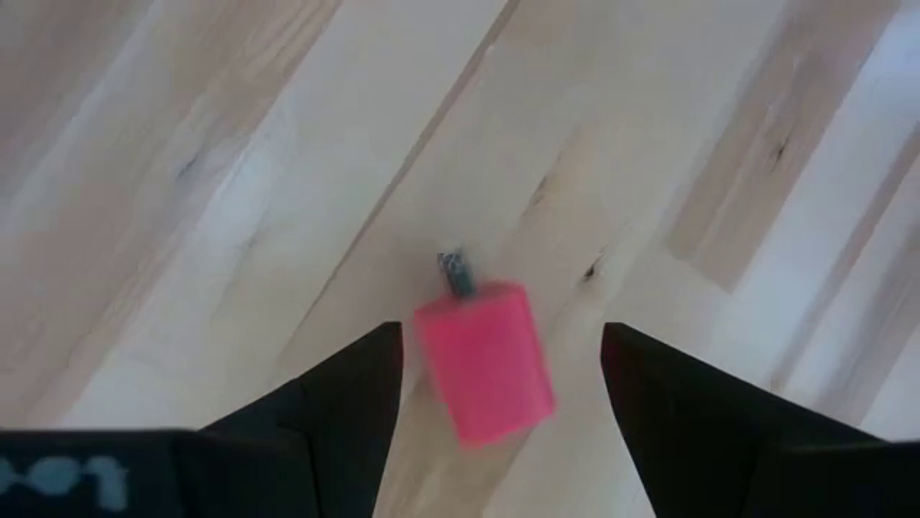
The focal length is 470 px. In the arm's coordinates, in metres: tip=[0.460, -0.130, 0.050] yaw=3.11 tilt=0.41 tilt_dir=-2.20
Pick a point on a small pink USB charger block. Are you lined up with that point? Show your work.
Small pink USB charger block: at (483, 361)
Going straight down, the gripper lands at: (478, 330)
Offset right in the image: about 0.001 m
Offset up in the image: about -0.009 m
Image right, in the arm's axes = (cos(yaw), sin(yaw)) = (cos(3.11), sin(3.11)) = (-1.000, 0.032)
Image up, in the arm's axes = (-sin(yaw), cos(yaw)) = (-0.032, -1.000)
Move = offset right * image right + offset up * image up = 0.001 * (-1.000, 0.032) + (-0.009) * (-0.032, -1.000) = (-0.001, 0.009) m
Target = tip + move = (0.460, -0.130) + (-0.001, 0.009) = (0.459, -0.121) m
Distance to move = sqrt((-0.001)^2 + 0.009^2) = 0.009 m
Lined up (within 0.02 m)? 0.009 < 0.02, so yes
